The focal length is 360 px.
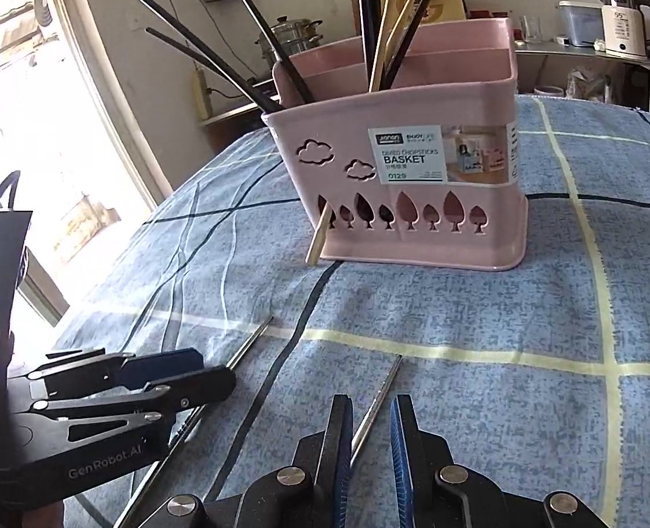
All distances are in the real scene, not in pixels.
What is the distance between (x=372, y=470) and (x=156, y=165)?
1.458m

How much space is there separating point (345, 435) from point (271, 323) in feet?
0.423

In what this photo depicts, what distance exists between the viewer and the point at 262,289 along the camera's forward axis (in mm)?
243

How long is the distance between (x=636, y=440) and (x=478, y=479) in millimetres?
93

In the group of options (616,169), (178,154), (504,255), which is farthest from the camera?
(178,154)

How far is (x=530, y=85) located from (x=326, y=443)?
1.604 m

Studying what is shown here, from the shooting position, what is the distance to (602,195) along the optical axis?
209 millimetres

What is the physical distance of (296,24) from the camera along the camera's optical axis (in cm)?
118.8

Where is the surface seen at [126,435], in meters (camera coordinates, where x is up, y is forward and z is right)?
(-0.057, 0.103, -0.074)

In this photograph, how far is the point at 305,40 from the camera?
122.4cm

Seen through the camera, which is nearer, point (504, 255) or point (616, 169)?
point (504, 255)

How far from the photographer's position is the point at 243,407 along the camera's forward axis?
0.568 feet

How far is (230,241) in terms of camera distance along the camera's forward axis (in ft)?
1.058

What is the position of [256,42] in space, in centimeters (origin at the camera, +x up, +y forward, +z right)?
(95.0, 129.0, -31.5)

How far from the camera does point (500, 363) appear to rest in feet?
0.466

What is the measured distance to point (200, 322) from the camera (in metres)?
0.243

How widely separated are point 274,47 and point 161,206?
368 millimetres

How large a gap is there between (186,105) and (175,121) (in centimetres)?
9.1

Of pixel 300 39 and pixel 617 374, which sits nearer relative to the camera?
pixel 617 374

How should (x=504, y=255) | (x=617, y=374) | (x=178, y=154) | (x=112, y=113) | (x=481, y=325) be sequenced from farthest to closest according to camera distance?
(x=178, y=154) > (x=112, y=113) > (x=504, y=255) > (x=481, y=325) > (x=617, y=374)

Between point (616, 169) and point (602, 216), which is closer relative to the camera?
point (602, 216)

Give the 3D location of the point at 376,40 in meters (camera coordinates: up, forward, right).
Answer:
(0.122, 0.164, 0.023)

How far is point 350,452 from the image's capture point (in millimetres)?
89
